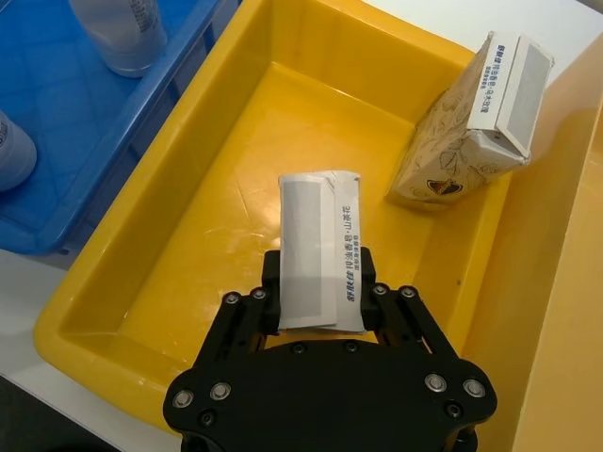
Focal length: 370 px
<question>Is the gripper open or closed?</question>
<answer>It is partly open, with its fingers on either side of a box.</answer>
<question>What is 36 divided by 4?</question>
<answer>36 divided by 4 is 9.</answer>
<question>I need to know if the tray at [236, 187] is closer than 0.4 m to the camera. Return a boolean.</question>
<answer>true</answer>
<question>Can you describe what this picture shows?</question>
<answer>A black gripper has a small white box between its fingers over a yellow bin, with another box in the bin and a blue container holding clear items to the left.</answer>
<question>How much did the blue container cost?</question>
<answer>I can't tell from the photo.</answer>
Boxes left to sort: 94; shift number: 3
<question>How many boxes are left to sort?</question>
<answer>94 boxes</answer>
